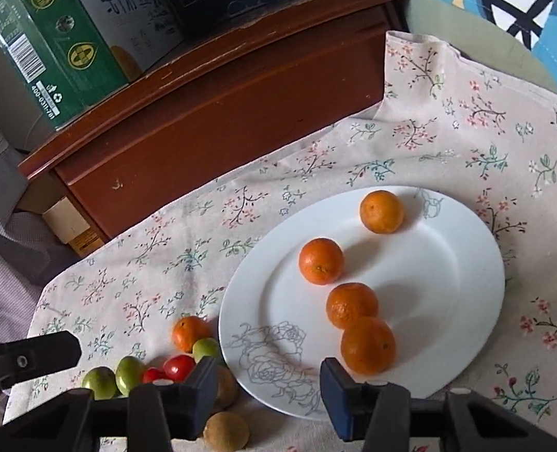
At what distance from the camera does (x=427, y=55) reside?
34.3cm

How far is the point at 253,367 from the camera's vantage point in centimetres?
23.8

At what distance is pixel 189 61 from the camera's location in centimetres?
36.6

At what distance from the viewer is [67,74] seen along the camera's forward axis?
0.35 meters

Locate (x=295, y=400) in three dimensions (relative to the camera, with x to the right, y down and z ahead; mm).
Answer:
(10, 100, 206)

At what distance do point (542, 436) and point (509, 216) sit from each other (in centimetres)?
24.7

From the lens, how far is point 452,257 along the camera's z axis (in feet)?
0.82

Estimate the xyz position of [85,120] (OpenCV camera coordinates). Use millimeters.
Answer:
(-211, -123, 378)

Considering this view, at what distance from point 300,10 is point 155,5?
0.30 metres

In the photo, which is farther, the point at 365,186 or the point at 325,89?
the point at 325,89

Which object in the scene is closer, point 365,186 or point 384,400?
point 384,400

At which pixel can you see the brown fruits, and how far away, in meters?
[225,431], 0.201 meters

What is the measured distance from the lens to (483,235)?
0.24 m

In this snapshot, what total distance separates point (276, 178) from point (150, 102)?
16.2 cm

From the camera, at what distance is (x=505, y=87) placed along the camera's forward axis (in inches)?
9.78

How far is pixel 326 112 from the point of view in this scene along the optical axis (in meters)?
0.44

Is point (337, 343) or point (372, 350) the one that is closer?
point (372, 350)

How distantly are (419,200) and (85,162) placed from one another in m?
0.37
